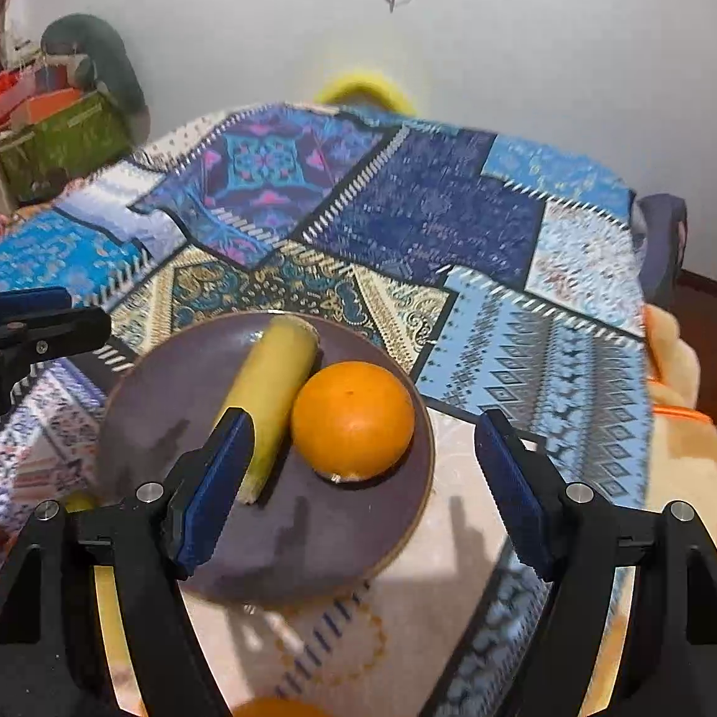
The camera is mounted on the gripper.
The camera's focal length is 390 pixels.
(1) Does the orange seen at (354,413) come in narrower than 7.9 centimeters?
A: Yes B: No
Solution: A
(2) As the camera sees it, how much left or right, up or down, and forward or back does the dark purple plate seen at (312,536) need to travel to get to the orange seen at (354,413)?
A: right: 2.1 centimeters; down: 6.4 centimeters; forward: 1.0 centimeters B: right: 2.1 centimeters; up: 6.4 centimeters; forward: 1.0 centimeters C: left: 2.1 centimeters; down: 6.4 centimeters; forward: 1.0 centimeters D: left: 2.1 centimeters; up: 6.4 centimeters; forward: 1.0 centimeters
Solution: B
